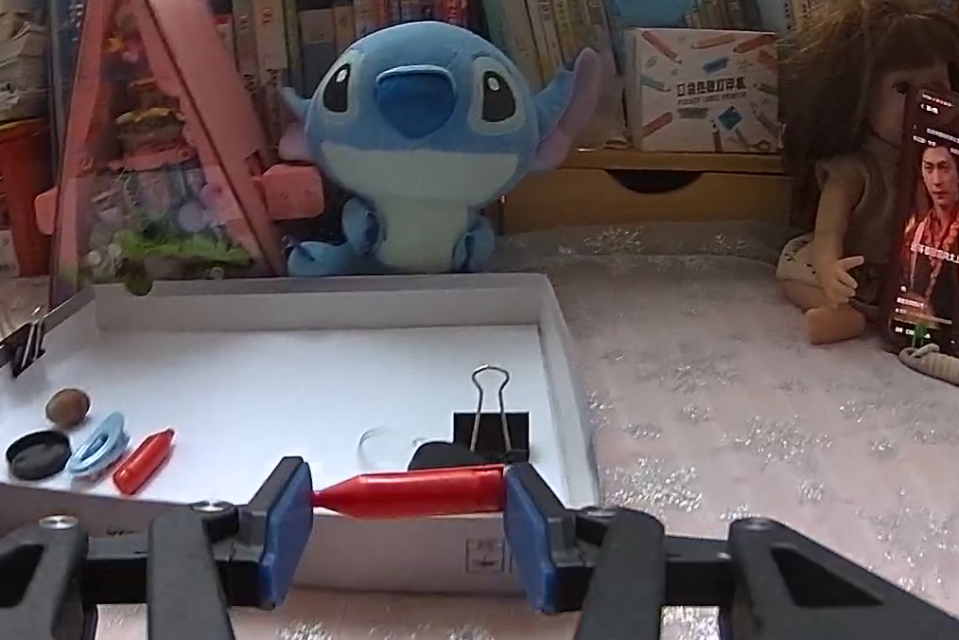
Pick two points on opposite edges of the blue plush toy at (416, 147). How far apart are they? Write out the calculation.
Real span ≈ 18.0 cm
Edges: (307, 150), (569, 144)
Apparent span = √((569 - 307)² + (150 - 144)²) = 262 px
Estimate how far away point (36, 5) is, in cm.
50.7
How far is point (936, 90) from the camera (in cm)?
33.9
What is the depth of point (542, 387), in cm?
35.1
